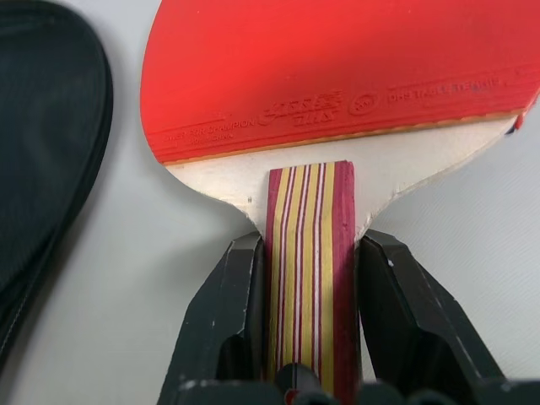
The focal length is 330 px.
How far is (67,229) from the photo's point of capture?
12.9cm

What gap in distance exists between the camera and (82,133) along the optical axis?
0.141 meters

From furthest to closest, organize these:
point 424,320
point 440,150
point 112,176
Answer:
point 112,176 > point 440,150 > point 424,320

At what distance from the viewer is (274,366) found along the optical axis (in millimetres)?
75

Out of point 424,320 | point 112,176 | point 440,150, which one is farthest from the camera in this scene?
point 112,176

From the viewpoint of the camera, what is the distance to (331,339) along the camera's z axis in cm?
7.4

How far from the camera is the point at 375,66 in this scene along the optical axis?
0.323ft

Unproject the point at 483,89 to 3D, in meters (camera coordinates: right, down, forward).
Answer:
(0.058, -0.030, 0.088)

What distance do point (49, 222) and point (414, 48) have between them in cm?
14.1

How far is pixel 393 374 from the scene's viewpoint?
0.066 m

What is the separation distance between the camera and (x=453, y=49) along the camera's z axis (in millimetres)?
92

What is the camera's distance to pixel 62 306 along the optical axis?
12.1cm

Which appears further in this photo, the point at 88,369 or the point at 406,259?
the point at 88,369

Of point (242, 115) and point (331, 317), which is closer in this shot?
point (331, 317)

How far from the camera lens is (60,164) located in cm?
13.7

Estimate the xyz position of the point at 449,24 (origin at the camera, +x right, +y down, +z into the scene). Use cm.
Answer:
(5.3, -5.1, 9.4)

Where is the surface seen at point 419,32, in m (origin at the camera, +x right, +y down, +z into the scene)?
(0.045, -0.050, 0.096)

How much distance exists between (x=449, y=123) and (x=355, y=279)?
4.9 cm

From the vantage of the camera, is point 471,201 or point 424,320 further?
point 471,201

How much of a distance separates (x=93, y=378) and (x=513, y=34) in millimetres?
164

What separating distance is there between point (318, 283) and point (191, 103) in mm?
78
